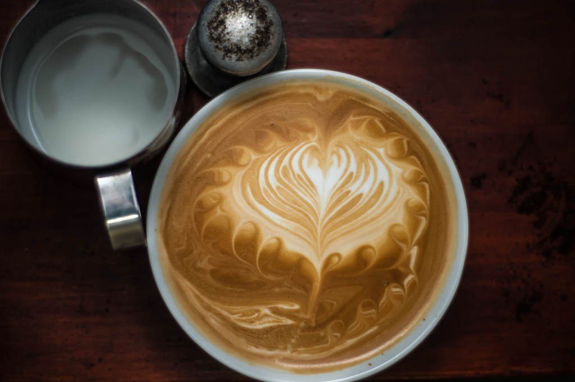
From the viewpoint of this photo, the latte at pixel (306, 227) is 23.8 cm away.
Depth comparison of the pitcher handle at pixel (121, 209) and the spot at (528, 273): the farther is the spot at (528, 273).
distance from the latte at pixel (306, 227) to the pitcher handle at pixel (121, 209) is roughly 6.6 cm
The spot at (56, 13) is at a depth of 23.7 cm.
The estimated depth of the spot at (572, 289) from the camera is 26.7 cm.
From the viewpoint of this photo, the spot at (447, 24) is 26.8 cm away.
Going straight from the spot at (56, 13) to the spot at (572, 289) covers 22.4 cm.
